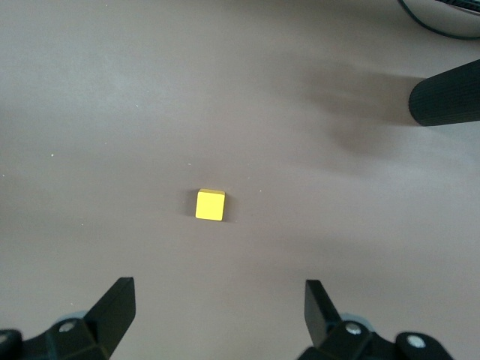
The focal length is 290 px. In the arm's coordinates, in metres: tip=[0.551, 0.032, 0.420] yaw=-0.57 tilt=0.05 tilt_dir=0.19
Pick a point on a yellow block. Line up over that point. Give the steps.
Yellow block: at (211, 200)
Spot straight below the gripper: (226, 194)
Gap right in the picture ≈ -0.028 m
Gap up in the picture ≈ -0.004 m
Picture right, in the arm's axes = (cos(yaw), sin(yaw)) = (cos(-0.57), sin(-0.57)) = (0.842, -0.540)
Picture up, in the arm's axes = (-sin(yaw), cos(yaw)) = (0.540, 0.842)
Move = gap right × picture right + gap up × picture up = -0.028 × (0.842, -0.540) + (-0.004) × (0.540, 0.842) = (-0.026, 0.012) m
Goal = tip + move = (0.551, 0.032) + (-0.026, 0.012) = (0.525, 0.044) m
Distance to move = √((-0.026)² + 0.012²) = 0.029 m
Lined up already (within 0.02 m)? 0.029 ≥ 0.02, so no
